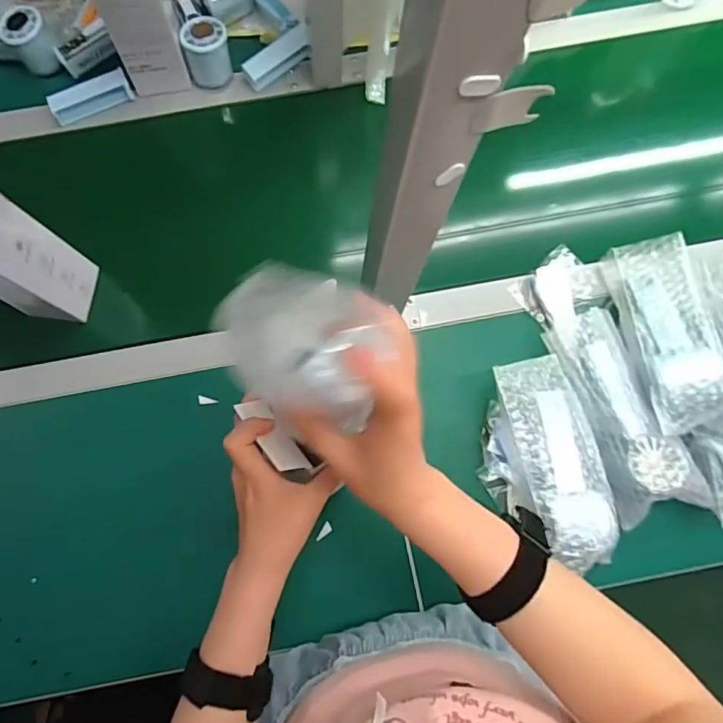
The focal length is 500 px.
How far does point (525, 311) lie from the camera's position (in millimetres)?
586

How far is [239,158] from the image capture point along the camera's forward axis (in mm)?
753

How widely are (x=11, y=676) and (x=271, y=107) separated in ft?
2.532

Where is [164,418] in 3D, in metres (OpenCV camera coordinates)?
(-0.272, 0.077, 0.671)

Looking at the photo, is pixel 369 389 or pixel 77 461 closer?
pixel 369 389

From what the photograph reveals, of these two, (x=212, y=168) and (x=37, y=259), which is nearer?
(x=37, y=259)

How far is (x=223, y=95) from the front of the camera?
64.1 centimetres

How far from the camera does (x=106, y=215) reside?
637 mm

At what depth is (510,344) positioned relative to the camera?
0.579 metres

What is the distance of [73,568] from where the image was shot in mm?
544

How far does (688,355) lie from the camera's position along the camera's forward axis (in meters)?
0.509

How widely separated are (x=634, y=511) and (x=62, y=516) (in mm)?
602

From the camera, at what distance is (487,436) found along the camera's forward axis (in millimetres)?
551

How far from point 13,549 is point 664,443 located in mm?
666

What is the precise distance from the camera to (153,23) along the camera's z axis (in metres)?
0.524

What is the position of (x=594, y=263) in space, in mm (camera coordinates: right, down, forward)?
(268, -115, 604)

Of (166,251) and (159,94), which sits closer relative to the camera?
(159,94)

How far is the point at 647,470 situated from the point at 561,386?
10.5 cm

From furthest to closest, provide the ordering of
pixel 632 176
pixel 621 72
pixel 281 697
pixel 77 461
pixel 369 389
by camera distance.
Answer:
pixel 621 72, pixel 632 176, pixel 77 461, pixel 281 697, pixel 369 389

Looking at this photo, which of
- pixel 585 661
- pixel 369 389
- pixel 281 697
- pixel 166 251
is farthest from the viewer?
pixel 166 251

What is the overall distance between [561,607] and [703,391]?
0.909 feet

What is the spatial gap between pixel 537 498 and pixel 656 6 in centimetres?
69.6

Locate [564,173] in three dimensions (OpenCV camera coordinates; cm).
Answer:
(38.1, -35.9, 97.7)
